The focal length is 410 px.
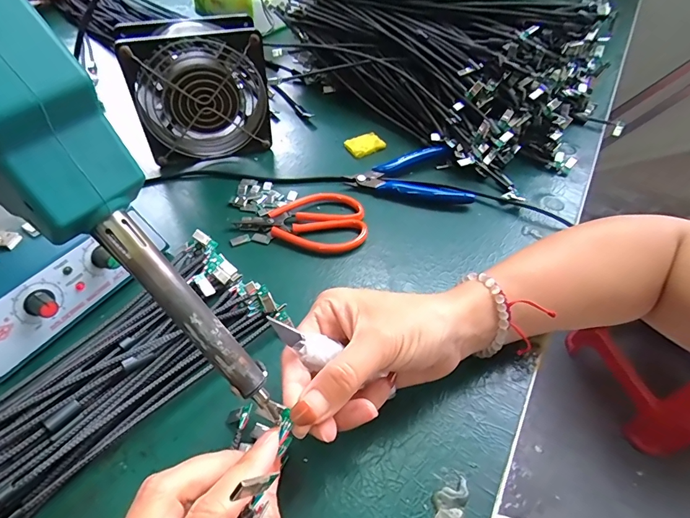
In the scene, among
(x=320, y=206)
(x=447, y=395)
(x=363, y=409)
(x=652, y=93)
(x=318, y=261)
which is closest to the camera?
(x=363, y=409)

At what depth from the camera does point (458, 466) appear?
238 mm

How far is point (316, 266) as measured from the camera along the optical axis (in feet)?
1.098

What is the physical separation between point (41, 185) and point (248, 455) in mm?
123

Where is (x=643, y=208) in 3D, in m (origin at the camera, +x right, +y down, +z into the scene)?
(0.887, -0.150, 1.206)

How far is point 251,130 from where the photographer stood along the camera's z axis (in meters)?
0.425

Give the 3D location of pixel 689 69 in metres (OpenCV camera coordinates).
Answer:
(0.863, -0.474, 1.019)

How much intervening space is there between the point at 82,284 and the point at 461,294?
25.4cm

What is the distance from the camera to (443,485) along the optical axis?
231 mm

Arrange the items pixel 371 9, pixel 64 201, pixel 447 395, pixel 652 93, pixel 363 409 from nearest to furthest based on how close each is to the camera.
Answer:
pixel 64 201 < pixel 363 409 < pixel 447 395 < pixel 371 9 < pixel 652 93

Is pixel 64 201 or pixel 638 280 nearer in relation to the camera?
pixel 64 201

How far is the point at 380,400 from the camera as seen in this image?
0.218m

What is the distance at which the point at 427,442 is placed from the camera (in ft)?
0.806

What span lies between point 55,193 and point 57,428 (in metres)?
0.164

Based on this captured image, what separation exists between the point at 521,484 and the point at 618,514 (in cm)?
23.2

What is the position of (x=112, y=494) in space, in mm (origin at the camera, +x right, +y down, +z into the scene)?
(-127, 129, 223)

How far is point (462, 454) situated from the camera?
24.2cm

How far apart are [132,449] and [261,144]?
0.304m

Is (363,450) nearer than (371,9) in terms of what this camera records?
Yes

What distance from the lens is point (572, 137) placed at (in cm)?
47.4

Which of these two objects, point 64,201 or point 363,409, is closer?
point 64,201

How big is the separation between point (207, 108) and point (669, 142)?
122.3cm

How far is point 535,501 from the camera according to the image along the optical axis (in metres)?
0.904
